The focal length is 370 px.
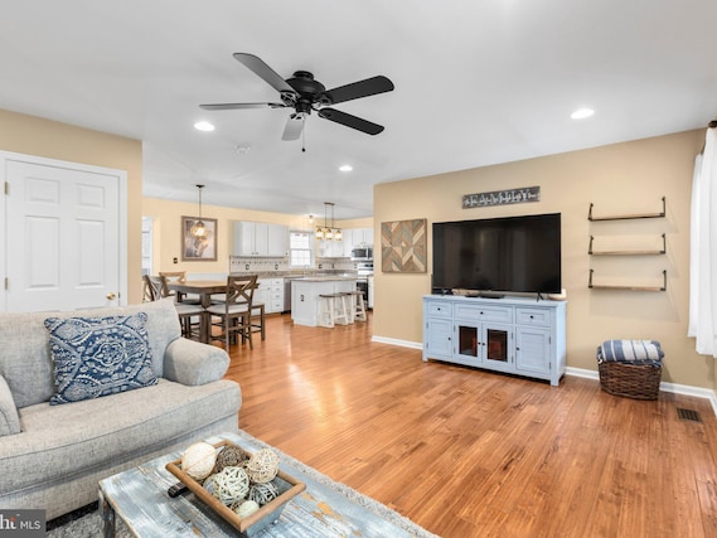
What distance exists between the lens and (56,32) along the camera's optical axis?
1.97 metres

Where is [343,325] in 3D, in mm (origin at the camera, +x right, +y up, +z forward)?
(-280, -1058, 6894)

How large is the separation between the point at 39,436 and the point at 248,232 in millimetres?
6818

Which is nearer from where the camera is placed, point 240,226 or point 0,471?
point 0,471

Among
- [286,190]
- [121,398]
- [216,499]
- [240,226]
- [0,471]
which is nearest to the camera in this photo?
[216,499]

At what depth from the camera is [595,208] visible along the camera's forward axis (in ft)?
12.3

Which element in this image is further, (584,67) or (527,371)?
(527,371)

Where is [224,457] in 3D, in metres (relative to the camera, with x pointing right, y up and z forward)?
(-0.45, -0.64, 1.26)

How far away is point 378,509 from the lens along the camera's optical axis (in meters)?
1.77

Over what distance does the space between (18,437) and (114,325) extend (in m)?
0.72

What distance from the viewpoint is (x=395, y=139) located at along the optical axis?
141 inches

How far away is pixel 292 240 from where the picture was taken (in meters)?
9.44

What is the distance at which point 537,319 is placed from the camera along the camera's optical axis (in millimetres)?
3685

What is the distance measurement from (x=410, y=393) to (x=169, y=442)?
2.03m

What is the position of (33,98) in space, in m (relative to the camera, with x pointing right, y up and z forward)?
(-2.40, 1.26, 2.75)

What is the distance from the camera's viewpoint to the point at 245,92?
8.58 feet

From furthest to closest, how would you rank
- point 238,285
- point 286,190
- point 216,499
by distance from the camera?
point 286,190 > point 238,285 > point 216,499

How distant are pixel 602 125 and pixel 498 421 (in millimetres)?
2649

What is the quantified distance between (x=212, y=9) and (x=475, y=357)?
3.80 m

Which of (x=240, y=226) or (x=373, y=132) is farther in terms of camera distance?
(x=240, y=226)

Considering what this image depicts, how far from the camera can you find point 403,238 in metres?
5.22

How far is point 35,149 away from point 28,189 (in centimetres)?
34

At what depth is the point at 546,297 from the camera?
4005 mm
